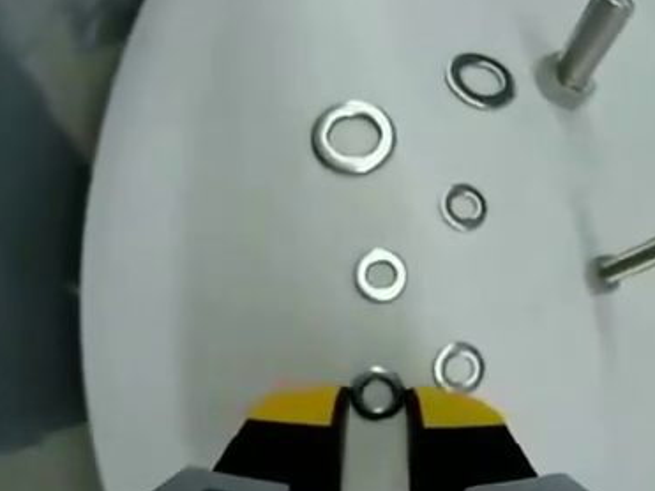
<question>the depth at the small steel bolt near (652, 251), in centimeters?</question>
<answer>9.0</answer>
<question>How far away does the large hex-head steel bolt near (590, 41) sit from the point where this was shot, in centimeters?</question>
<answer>11.6</answer>
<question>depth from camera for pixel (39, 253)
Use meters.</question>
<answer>0.140</answer>
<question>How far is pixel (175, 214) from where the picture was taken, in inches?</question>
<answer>5.9</answer>
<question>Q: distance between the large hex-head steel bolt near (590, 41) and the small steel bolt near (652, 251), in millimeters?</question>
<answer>96</answer>
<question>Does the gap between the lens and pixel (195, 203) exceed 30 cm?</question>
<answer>No.</answer>
